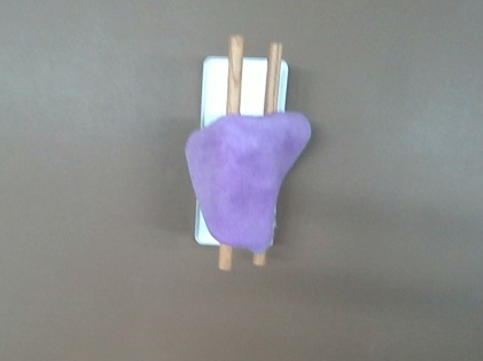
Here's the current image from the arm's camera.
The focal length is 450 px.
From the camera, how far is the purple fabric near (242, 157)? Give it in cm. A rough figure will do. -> 45 cm, roughly.
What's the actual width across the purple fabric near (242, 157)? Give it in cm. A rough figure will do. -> Maybe 11 cm.
